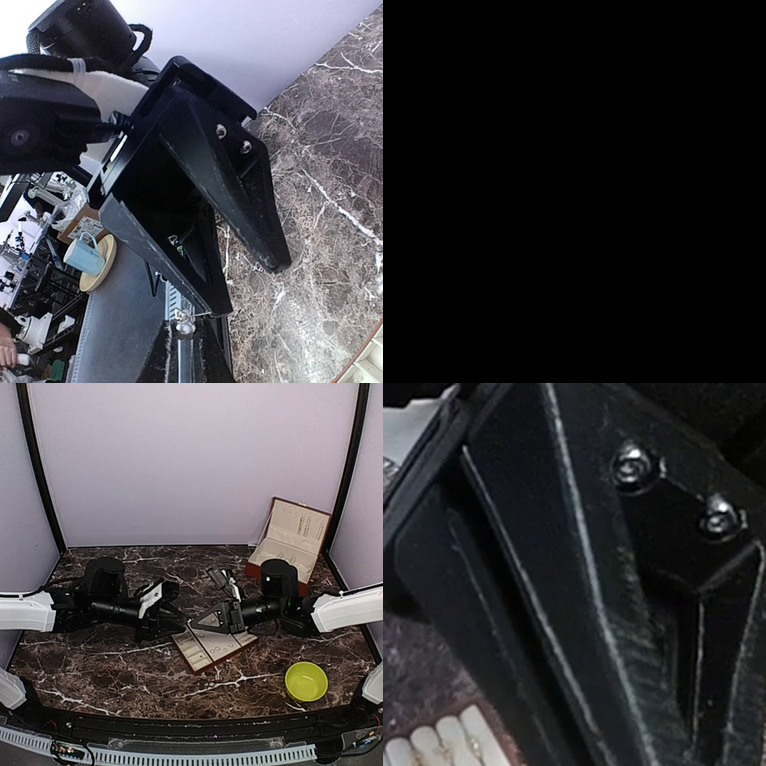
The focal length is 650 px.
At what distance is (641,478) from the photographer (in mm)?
105

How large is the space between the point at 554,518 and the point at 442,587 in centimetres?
2.8

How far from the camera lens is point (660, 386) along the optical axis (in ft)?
0.38

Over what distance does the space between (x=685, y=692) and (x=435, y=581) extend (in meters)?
0.05

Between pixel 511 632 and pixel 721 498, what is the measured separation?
45mm

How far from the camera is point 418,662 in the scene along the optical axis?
1.328 ft

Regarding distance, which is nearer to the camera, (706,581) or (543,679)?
(543,679)

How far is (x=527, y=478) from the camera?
0.314 ft

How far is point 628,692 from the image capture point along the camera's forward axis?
83 mm

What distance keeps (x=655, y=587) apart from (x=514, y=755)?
0.22 meters

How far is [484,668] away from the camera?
10.1 cm

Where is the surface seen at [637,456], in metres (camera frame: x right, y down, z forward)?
(0.010, -0.019, 0.103)

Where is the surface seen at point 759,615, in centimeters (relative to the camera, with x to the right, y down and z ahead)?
(3.1, 0.6, 10.8)

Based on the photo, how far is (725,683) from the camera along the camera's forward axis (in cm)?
9.9

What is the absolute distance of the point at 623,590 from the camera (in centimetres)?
8.9

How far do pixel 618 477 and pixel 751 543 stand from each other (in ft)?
0.10

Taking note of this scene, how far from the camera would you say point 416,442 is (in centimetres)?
13.8

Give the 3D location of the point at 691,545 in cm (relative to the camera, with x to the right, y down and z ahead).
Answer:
(2.1, -0.5, 11.5)

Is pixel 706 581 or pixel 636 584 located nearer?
pixel 636 584
